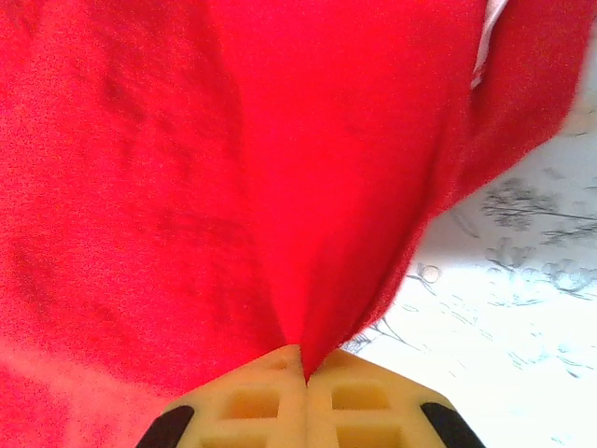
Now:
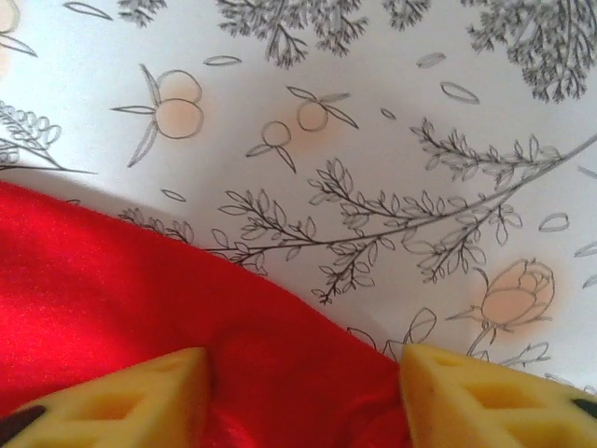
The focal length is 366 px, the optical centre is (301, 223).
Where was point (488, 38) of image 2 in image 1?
out of view
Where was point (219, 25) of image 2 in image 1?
out of view
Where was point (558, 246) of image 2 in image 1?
out of view
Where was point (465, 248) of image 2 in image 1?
out of view
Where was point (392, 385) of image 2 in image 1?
out of view
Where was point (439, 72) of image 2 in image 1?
out of view
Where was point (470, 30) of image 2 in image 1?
out of view
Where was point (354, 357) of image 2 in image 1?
out of view
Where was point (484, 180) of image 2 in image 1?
out of view
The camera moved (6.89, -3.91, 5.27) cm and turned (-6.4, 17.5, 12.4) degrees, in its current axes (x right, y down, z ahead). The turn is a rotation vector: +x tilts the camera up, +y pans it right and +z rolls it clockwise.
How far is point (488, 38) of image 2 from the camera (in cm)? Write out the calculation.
Match in image 1: out of view, so can't triangulate
Depth ≈ 7.8 cm
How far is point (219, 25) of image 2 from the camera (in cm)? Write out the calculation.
Match in image 1: out of view, so can't triangulate
Depth ≈ 7.9 cm
